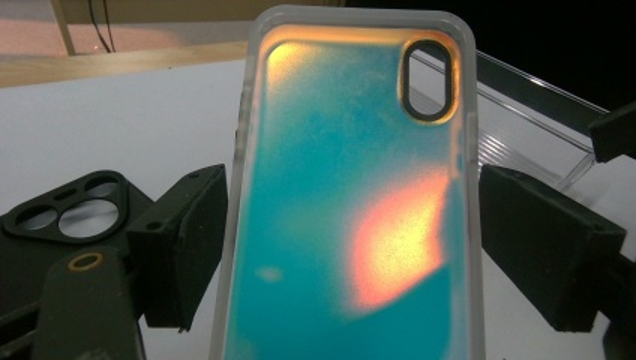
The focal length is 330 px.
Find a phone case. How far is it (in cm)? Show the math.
Location: (350, 282)
Edges: (231, 183), (476, 183)
Apparent span = 476 - 231 = 245 px
True span ~ 6.4 cm
Depth = focal length * true span / apparent span = 330 * 6.4 / 245 = 8.6 cm
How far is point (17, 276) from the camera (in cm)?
15.4
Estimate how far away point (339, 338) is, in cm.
7.8
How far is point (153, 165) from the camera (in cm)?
23.9
